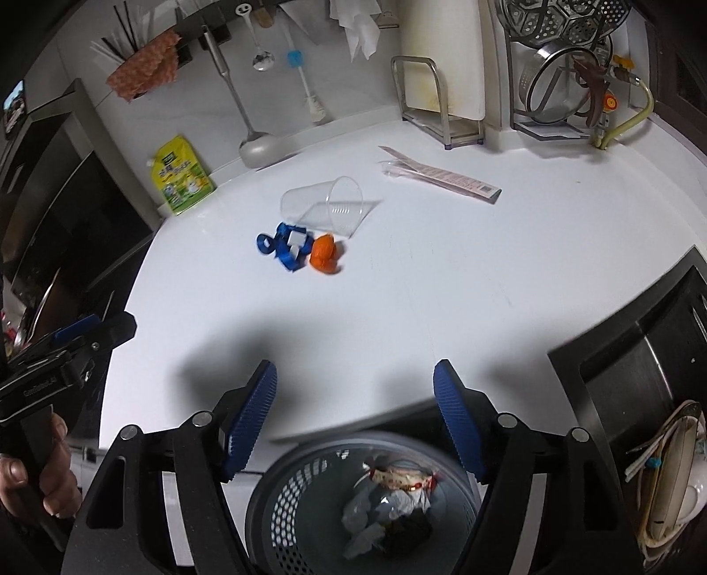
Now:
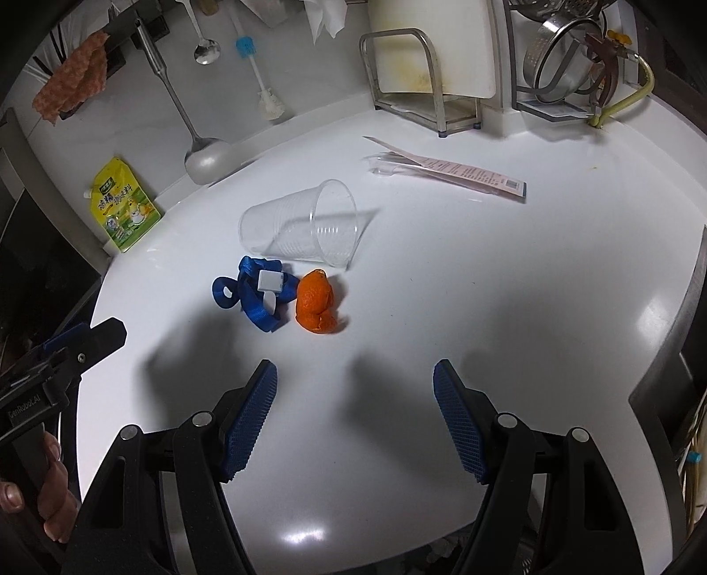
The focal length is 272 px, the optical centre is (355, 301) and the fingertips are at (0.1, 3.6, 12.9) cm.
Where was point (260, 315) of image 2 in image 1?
[287, 259]
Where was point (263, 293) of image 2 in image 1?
[291, 246]
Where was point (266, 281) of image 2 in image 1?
[294, 239]
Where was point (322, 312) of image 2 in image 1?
[326, 259]
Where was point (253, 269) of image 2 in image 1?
[286, 231]
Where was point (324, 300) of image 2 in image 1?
[329, 252]
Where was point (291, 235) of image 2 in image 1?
[316, 212]
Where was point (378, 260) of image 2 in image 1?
[371, 233]
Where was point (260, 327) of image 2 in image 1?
[285, 266]
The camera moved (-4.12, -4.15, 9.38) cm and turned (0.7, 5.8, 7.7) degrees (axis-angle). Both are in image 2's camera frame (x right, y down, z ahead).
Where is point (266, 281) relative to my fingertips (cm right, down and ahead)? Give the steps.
Same point in image 1: (294, 239)
Lens distortion: too large to triangulate
Depth ≈ 20.7 cm
Right of the camera ≈ -7.0 cm
Down from the camera ≈ -1.6 cm
From the fingertips = (right, down, depth) - fingertips = (-7.0, -1.6, 20.7) - (0.1, 3.6, 12.9) = (-7.1, -5.2, 7.8) cm
Is that point where the fingertips would close? no
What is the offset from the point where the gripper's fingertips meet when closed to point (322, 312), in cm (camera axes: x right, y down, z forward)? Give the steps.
Same point in image 1: (326, 259)
Lens distortion: small
With the camera's turn undone = (326, 259) rotated by (-0.7, -5.8, -7.7) degrees = (293, 268)
Parallax in y = 268 - 312 = -44 px
Pixels from centre = 268 - 301 = -33 px
Depth = (focal length · move down - pixels from centre · move ahead) / parallax = (272 · (-4.15) - (-33) · 9.38) / (-44) = (-1128.8 - (-309.54)) / (-44) = -819.26 / (-44) = 18.6 cm
Right of the camera = (x - centre x) · depth / focal length = (322 - 355) · 18.6 / 272 = -2.3 cm
Down from the camera = (y - centre y) · depth / focal length = (312 - 301) · 18.6 / 272 = 0.8 cm
From the fingertips = (right, down, depth) - fingertips = (-2.3, 0.8, 18.6) - (0.1, 3.6, 12.9) = (-2.4, -2.8, 5.7) cm
Is that point where the fingertips would close? no
